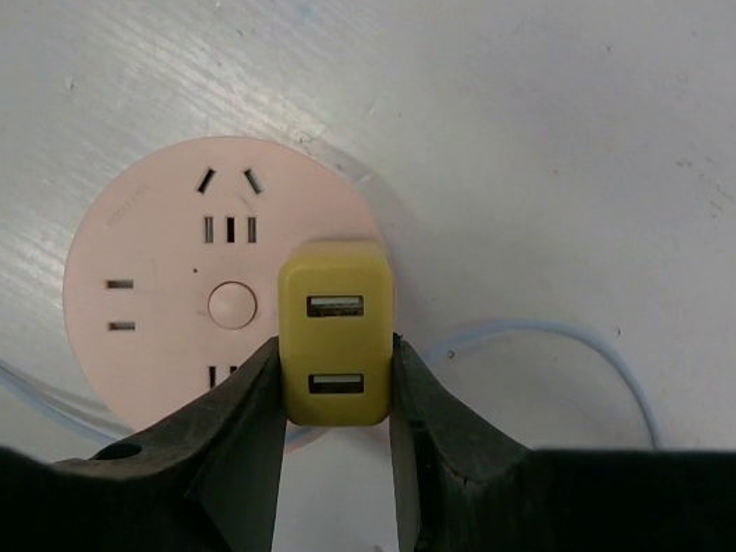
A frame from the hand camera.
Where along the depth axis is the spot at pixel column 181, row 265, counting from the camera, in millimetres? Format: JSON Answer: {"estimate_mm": 154}
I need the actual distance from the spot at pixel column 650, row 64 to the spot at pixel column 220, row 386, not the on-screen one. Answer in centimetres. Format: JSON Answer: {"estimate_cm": 17.7}
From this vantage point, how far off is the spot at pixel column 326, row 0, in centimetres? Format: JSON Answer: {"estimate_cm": 17.5}
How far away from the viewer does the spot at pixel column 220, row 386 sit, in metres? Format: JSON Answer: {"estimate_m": 0.105}
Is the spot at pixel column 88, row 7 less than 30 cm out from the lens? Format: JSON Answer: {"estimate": true}
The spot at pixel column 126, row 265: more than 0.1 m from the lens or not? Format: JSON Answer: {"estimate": true}
